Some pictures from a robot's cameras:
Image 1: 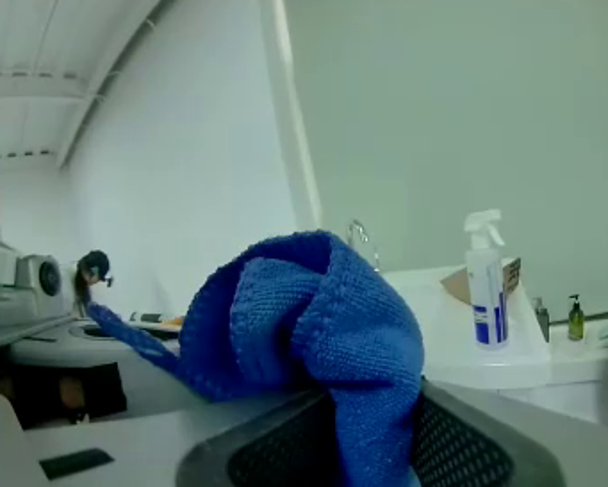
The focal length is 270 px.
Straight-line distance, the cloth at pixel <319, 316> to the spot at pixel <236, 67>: 1.472 m.
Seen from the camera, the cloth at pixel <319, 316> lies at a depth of 0.078 m.
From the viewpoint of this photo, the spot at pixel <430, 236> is 0.974 m away.
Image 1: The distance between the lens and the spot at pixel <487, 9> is 0.677 m.
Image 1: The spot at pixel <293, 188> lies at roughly 1.139 m from the camera.
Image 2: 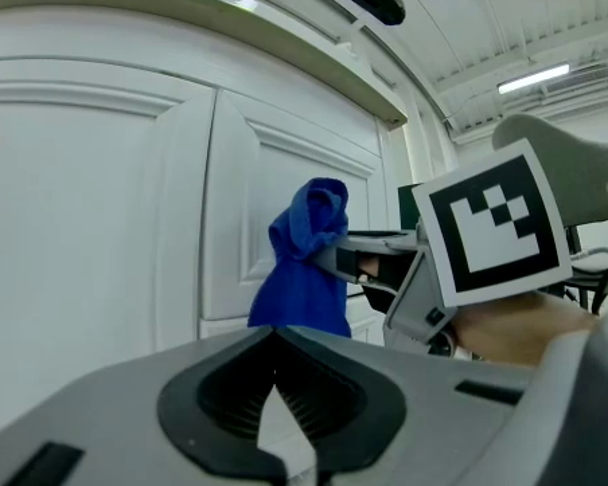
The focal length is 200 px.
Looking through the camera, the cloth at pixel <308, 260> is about 0.174 m away.
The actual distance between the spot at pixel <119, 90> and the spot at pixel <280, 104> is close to 0.172 m.
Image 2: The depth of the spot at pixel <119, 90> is 0.102 m.
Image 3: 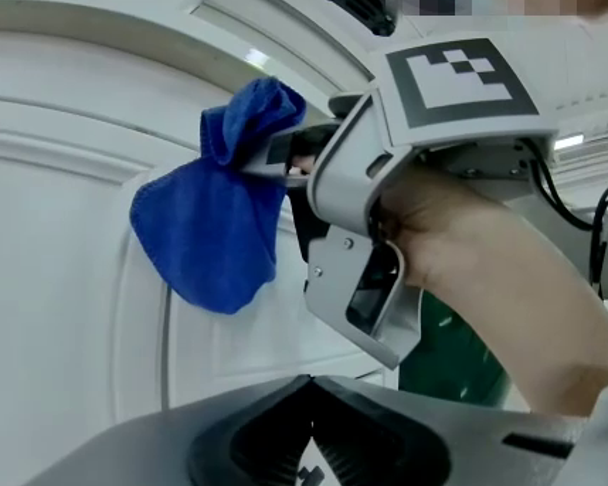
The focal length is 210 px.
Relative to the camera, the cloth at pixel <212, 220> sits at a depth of 0.143 m.
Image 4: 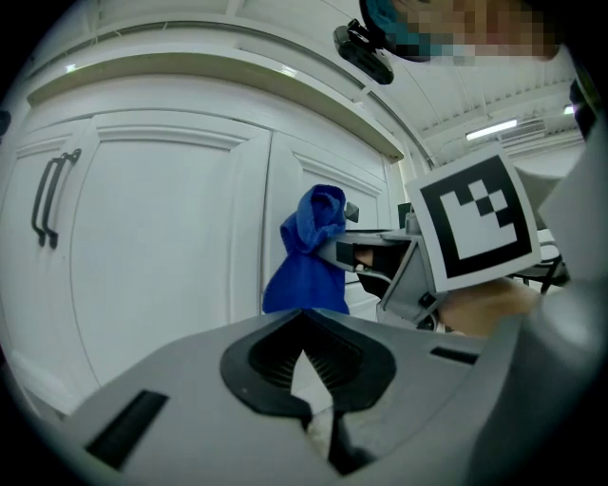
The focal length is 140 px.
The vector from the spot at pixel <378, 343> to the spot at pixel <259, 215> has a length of 0.163 m.
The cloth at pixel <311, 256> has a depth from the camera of 0.143 m.
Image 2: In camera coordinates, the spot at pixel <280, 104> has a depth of 0.211 m.
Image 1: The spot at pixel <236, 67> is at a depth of 1.209 m.
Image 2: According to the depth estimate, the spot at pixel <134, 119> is 0.117 m from the camera.
